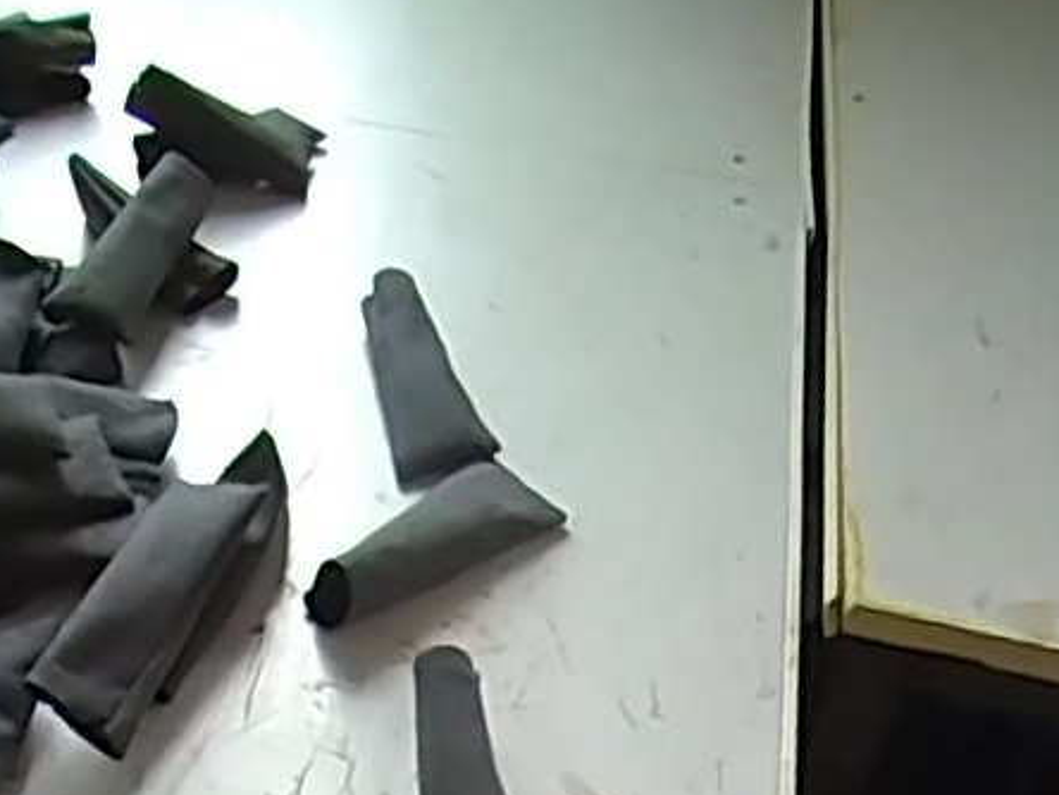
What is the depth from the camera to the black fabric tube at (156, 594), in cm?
50.0
